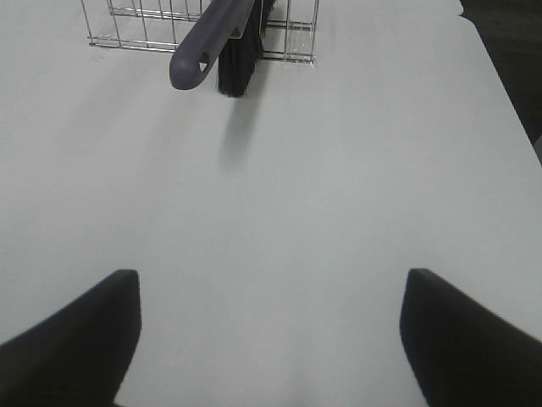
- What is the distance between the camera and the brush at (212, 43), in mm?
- From the lens, the brush at (212, 43) is about 407 mm away.
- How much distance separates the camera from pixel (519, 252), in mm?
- In this image, the depth of pixel (519, 252) is roughly 412 mm.
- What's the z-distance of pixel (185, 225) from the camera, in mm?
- The camera is separated from pixel (185, 225) by 405 mm.
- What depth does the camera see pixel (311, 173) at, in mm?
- The distance from the camera to pixel (311, 173) comes out to 456 mm.
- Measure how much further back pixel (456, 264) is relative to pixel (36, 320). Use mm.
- Taking pixel (36, 320) as the reference, pixel (456, 264) is farther away by 57 mm.
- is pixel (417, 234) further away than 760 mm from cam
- No.
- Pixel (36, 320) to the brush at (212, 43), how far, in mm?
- The real-world distance between pixel (36, 320) and the brush at (212, 43) is approximately 285 mm.
